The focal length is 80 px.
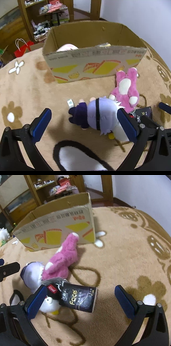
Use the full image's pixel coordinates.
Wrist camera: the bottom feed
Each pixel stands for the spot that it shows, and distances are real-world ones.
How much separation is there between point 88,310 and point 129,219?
32.5 cm

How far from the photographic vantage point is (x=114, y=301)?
5.24 inches

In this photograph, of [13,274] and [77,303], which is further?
[13,274]

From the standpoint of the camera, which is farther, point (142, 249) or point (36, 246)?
point (36, 246)

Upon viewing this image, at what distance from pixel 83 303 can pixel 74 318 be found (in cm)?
4.5

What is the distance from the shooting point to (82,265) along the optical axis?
0.185 m

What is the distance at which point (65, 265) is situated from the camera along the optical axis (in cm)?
15.9

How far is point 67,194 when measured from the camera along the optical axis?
0.872 m

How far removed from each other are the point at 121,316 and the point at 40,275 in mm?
177

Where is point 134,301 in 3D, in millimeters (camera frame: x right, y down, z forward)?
(52, 42, 66)

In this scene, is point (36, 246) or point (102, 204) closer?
point (36, 246)

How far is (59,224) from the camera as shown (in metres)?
0.163

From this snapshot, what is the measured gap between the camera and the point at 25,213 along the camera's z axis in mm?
947

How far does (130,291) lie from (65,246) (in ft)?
0.520

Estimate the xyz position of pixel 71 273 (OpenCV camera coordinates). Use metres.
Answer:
(-0.031, 0.029, 0.178)

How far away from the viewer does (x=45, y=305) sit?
0.118 metres

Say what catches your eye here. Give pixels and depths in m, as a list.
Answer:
- box (57, 227): 0.171 m
- small white plush (48, 304): 0.119 m

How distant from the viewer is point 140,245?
182mm
